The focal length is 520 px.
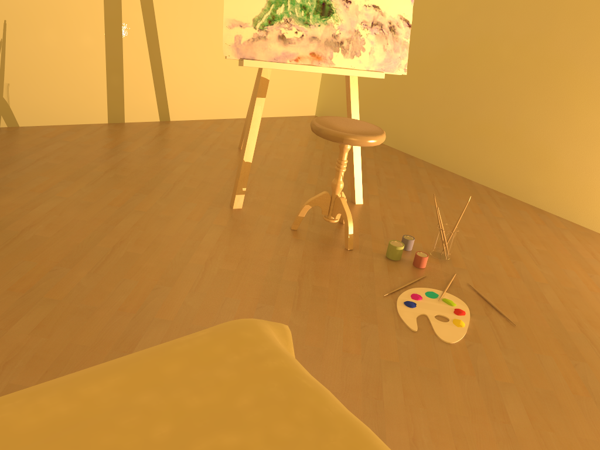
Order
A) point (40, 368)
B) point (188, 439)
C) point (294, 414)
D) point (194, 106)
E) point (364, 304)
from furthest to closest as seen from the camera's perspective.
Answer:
point (194, 106) > point (364, 304) > point (40, 368) > point (294, 414) > point (188, 439)

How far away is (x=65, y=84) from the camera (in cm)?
344

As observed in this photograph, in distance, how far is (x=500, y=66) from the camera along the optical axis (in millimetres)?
3504

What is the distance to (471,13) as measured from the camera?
3.60 m

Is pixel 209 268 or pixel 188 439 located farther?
pixel 209 268

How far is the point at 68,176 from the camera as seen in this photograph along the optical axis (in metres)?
2.76

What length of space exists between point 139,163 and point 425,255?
1.75 meters

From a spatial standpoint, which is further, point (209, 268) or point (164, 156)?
point (164, 156)

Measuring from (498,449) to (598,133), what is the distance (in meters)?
2.37

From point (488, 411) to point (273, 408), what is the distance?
97 cm

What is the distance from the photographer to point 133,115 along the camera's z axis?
383cm

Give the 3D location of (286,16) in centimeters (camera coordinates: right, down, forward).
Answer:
(-6, -100, 249)

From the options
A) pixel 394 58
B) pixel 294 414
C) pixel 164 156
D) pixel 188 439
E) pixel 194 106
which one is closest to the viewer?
pixel 188 439

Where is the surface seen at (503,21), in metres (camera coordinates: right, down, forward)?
(1.35, -1.35, 3.44)

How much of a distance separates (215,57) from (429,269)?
257 centimetres

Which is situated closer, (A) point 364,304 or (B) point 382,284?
(A) point 364,304

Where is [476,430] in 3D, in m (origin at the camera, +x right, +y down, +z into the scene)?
(0.51, 0.60, 1.51)

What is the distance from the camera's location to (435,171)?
387 cm

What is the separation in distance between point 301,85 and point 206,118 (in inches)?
39.3

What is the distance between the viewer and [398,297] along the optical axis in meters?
2.14

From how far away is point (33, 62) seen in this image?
129 inches

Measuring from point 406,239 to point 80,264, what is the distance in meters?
1.46

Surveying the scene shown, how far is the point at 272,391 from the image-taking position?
0.94 metres
